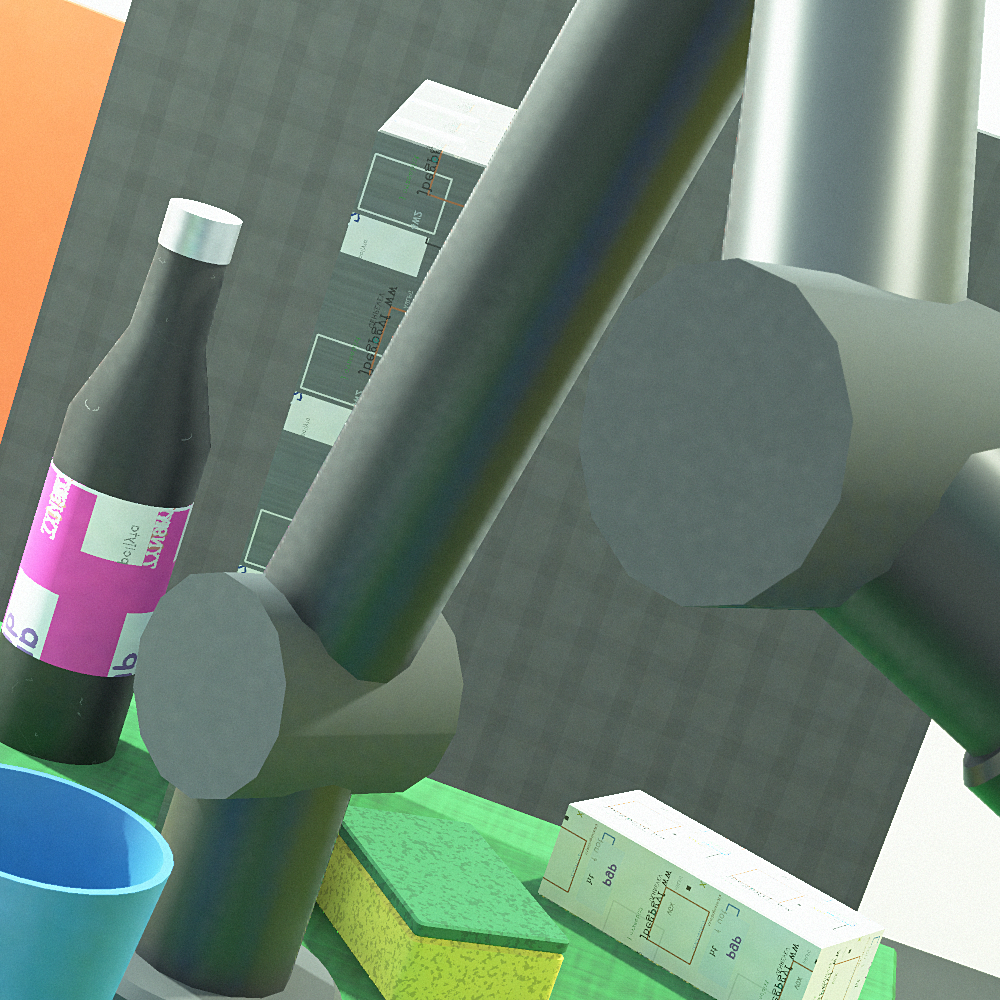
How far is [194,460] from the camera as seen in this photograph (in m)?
1.205

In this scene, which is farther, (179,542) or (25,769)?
(179,542)

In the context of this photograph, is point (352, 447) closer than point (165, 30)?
Yes

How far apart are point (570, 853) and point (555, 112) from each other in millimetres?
451

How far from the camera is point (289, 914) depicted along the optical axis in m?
0.984

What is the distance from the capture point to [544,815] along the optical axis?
5.571 ft

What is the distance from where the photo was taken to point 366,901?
1.132 meters

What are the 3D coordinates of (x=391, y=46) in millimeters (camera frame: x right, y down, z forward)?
(-59, -245, 1620)

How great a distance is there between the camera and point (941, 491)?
2.052 feet

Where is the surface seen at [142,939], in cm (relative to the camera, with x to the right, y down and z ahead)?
(-11.8, 14.5, 99.1)

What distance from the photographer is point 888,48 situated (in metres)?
0.689

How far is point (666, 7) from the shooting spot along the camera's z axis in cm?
85.8

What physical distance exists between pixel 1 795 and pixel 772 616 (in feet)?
2.668

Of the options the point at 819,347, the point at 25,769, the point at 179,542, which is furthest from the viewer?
the point at 179,542

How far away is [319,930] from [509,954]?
0.081 m

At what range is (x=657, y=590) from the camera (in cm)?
63.3

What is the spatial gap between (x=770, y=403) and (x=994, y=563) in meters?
0.059

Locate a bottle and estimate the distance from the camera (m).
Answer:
(115, 507), 1.196 m

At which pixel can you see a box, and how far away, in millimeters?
(705, 905), 1212 millimeters
